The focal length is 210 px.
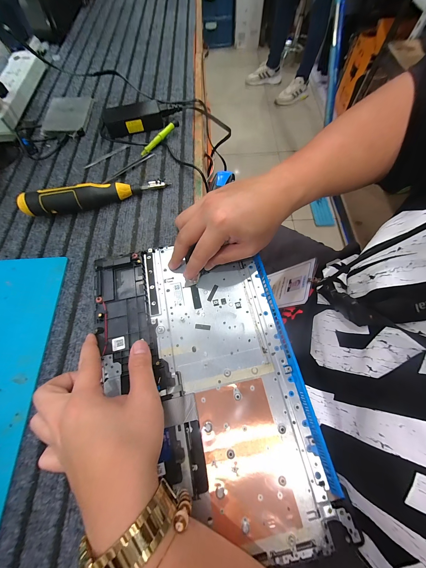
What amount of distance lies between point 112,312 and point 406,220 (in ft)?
1.213

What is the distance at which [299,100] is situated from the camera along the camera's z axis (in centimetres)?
171.2

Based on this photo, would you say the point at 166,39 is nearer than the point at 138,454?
No

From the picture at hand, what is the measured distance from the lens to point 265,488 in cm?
20.6

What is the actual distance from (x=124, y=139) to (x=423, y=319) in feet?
1.794

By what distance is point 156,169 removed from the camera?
385 millimetres

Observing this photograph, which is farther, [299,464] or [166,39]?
[166,39]

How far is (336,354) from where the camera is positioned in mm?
262

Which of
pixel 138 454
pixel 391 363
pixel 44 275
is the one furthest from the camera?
pixel 44 275

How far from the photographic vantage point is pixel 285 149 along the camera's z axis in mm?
1516

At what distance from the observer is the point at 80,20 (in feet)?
2.239

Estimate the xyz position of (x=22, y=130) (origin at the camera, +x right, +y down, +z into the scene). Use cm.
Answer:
(-39.6, -31.8, 43.4)

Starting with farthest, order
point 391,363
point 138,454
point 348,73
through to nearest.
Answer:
point 348,73 > point 391,363 > point 138,454

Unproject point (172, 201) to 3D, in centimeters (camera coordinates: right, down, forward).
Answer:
(-6.9, -14.0, 35.4)

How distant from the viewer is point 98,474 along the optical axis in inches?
6.09

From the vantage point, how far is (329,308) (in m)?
0.291

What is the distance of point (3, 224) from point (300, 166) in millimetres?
469

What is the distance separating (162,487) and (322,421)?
188 millimetres

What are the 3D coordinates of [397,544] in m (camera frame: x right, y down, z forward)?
(0.140, 0.197, 0.158)

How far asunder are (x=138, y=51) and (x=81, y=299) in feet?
2.327

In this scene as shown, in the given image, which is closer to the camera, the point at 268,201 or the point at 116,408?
the point at 116,408

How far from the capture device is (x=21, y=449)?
22.9 cm

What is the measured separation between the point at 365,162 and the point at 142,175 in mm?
342
